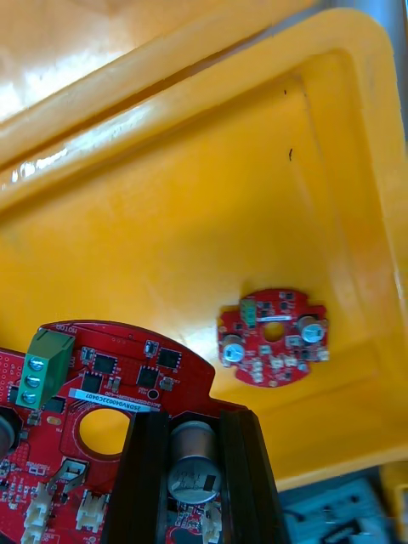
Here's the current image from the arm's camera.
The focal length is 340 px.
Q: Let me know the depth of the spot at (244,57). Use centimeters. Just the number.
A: 14.1
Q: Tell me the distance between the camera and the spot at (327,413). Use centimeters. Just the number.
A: 30.7
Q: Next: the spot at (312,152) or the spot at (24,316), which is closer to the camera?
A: spot at (312,152)
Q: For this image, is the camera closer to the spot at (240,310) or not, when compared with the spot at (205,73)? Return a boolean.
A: False
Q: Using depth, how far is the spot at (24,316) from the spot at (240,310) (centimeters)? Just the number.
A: 17.7
